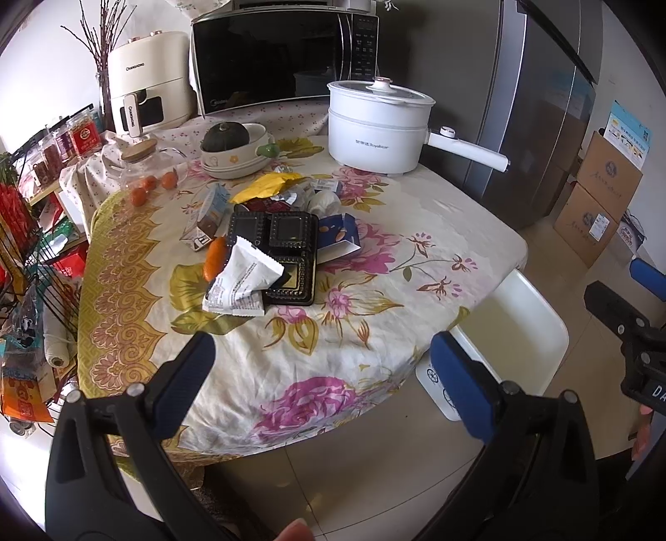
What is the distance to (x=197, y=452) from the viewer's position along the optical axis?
21.0cm

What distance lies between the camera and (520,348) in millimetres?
415

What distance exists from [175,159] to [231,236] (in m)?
0.44

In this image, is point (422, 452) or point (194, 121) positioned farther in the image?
point (194, 121)

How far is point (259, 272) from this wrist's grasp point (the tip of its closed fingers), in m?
0.15

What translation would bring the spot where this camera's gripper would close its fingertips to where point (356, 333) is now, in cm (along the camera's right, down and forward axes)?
(3.9, 4.5, 14.7)

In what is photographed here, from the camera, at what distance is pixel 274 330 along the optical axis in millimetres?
281

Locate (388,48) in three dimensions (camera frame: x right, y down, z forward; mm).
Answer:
(230, -743, 637)

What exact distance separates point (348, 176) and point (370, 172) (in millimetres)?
53

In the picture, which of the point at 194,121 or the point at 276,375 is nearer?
the point at 276,375

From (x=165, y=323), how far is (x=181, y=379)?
251 millimetres

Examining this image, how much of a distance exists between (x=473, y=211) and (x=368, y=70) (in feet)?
1.45

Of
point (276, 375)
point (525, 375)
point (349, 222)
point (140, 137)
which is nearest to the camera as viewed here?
point (276, 375)

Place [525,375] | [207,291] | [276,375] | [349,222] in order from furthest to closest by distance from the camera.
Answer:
[525,375]
[349,222]
[207,291]
[276,375]

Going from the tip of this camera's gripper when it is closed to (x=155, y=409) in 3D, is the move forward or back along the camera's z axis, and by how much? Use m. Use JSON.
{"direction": "back", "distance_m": 0.073}

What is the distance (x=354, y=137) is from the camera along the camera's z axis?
0.46m

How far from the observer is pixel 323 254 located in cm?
31.8

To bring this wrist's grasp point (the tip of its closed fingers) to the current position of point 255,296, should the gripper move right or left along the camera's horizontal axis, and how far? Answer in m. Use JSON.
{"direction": "left", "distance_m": 0.071}

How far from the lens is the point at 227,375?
9.45 inches

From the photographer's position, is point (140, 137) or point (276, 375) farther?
point (140, 137)

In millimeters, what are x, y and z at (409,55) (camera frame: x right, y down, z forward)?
(275, -648, 575)

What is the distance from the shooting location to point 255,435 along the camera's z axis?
0.752 ft

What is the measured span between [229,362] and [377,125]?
0.45m

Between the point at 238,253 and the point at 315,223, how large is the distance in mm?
100

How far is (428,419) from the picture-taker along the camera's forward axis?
457mm

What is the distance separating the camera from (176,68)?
42.7 centimetres

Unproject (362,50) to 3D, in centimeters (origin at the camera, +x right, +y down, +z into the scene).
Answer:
(10.1, -53.3, 47.4)
